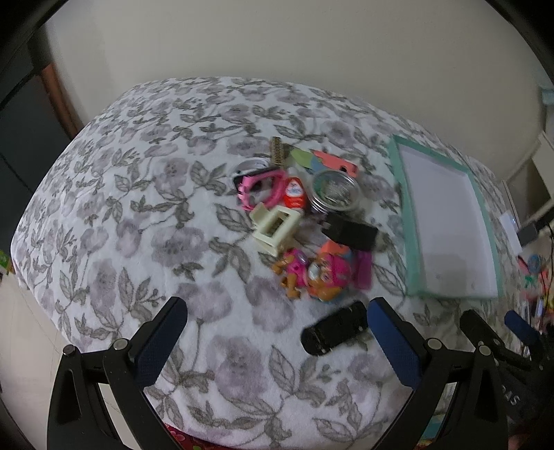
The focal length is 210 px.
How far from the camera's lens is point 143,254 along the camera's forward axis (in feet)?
0.776

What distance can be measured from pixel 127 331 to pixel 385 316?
265 mm

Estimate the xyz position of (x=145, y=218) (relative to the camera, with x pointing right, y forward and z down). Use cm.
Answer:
(-18.5, 25.9, -2.8)

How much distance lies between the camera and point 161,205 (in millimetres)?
270

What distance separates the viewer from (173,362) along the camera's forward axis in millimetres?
184

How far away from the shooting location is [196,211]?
267 millimetres

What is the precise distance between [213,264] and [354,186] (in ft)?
0.669

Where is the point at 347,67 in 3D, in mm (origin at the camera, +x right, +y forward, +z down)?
(177, 379, -421)

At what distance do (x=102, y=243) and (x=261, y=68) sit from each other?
0.551m

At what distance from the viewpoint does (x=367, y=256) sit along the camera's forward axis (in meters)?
0.244

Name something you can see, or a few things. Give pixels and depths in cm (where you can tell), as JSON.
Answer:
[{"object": "cream plastic block", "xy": [275, 225]}, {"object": "black box", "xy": [350, 232], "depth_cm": 21.3}, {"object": "black clip", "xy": [334, 332], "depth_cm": 18.7}, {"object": "pink watch case", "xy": [258, 189], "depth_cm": 28.3}, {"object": "round metal tin", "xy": [334, 190], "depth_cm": 25.9}, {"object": "blanket", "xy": [139, 208], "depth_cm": 26.6}]

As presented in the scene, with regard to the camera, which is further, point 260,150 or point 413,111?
point 413,111

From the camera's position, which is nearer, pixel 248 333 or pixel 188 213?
pixel 248 333

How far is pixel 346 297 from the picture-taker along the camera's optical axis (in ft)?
0.747

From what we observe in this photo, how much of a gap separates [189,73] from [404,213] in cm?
69.1

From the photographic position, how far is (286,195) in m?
0.266

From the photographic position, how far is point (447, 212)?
0.953 ft

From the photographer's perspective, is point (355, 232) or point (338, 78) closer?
point (355, 232)
